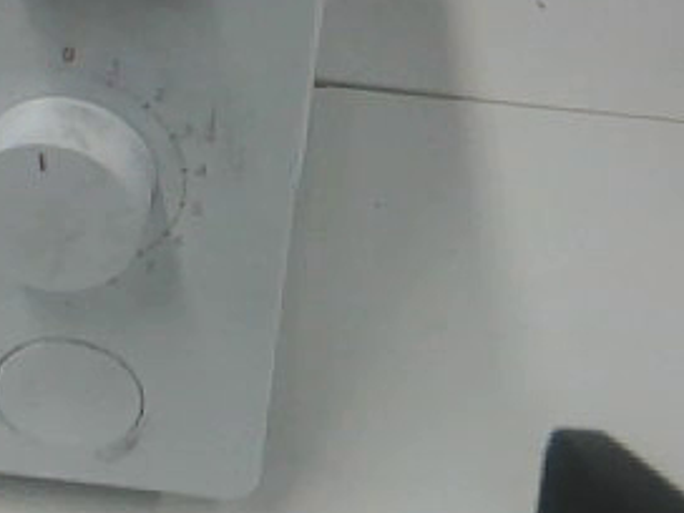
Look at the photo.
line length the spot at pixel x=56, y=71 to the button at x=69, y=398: 8.6 centimeters
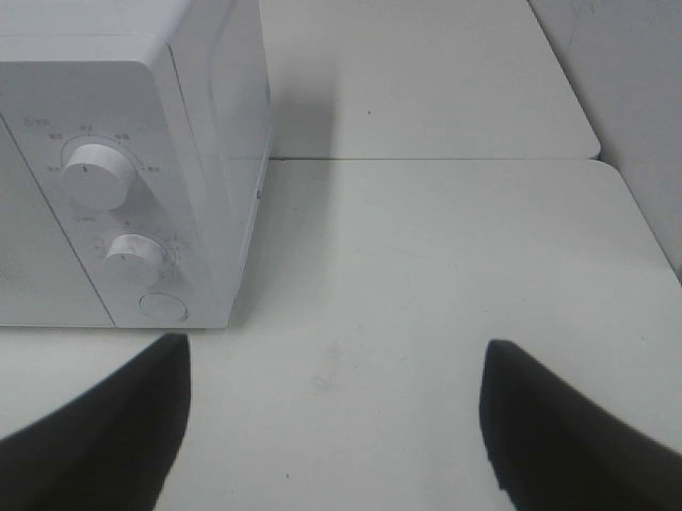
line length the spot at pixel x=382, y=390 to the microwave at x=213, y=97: 25.3 centimeters
